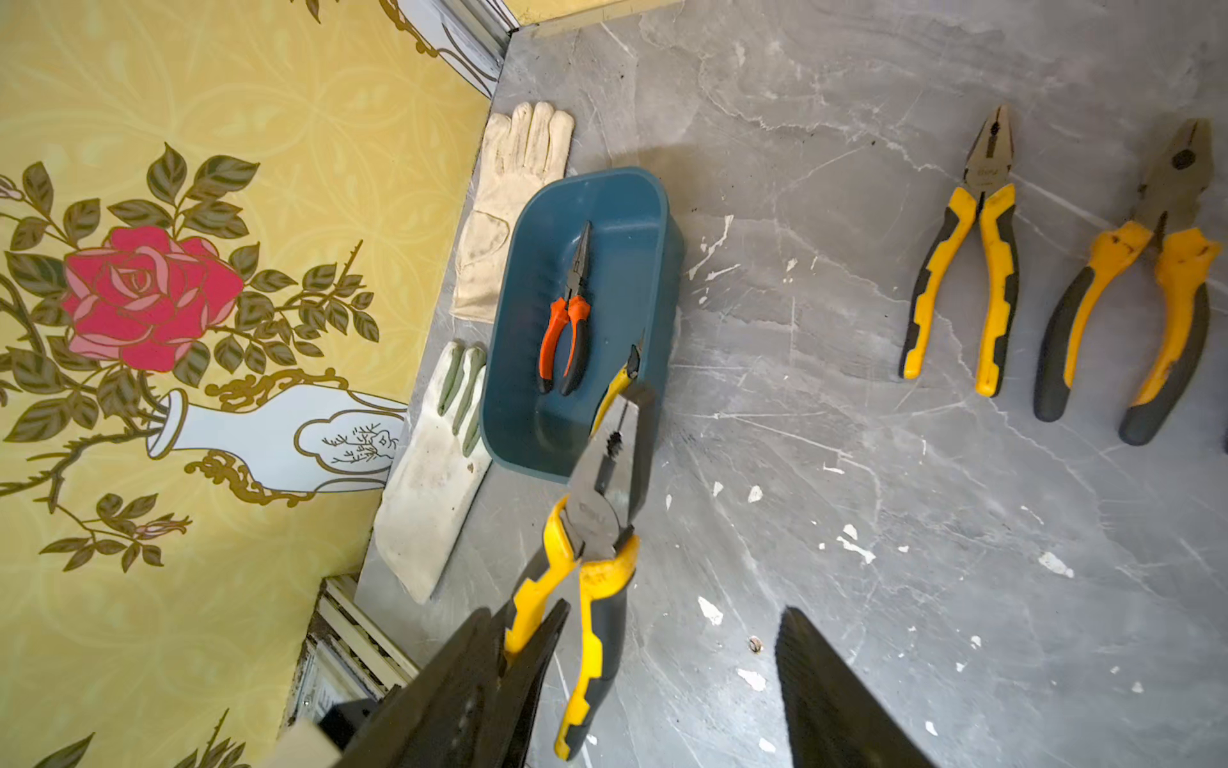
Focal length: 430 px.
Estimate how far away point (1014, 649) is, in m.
0.242
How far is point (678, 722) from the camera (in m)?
0.322
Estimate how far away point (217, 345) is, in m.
0.433
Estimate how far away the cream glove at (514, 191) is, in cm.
48.0
